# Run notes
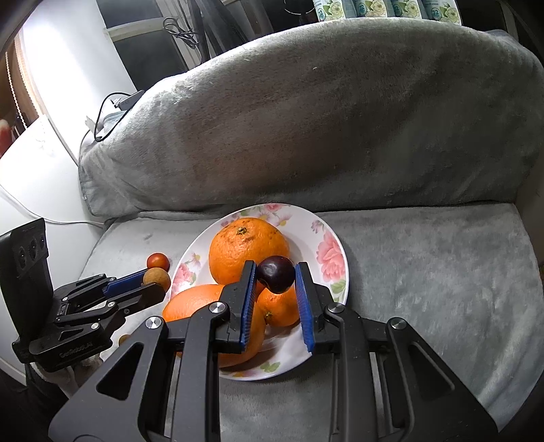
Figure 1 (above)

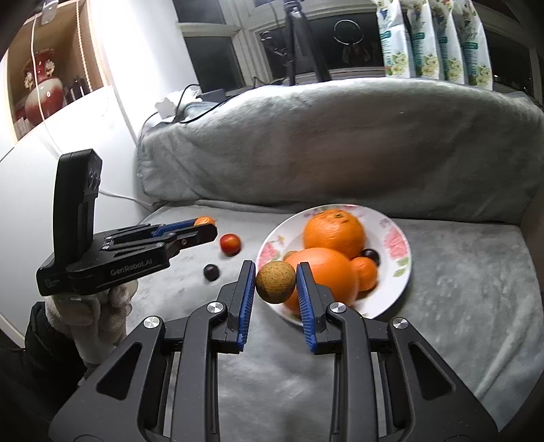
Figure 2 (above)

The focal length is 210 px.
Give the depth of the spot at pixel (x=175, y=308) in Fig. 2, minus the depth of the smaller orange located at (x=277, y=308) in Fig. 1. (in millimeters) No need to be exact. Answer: 106mm
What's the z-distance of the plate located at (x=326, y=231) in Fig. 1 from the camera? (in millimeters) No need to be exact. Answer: About 182mm
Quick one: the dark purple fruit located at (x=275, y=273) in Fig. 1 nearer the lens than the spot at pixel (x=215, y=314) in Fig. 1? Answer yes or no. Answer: No
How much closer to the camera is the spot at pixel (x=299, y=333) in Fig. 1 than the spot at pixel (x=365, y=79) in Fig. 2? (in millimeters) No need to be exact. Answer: 58mm
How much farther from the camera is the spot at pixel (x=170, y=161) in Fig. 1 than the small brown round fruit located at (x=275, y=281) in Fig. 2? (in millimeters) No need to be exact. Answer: 120mm
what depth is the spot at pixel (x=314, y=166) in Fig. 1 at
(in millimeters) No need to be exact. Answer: About 200mm
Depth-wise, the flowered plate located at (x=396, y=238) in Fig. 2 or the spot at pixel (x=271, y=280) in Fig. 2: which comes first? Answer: The spot at pixel (x=271, y=280) in Fig. 2
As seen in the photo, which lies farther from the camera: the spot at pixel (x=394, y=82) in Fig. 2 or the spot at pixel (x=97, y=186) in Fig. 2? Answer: The spot at pixel (x=394, y=82) in Fig. 2
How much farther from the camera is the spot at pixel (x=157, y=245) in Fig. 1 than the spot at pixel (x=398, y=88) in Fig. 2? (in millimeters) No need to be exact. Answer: 130mm
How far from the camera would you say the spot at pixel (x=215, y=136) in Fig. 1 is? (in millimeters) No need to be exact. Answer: About 191mm
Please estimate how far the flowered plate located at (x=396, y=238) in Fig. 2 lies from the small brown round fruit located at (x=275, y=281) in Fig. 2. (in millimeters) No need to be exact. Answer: About 180mm
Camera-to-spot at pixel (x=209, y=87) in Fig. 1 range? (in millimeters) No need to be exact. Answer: About 158mm
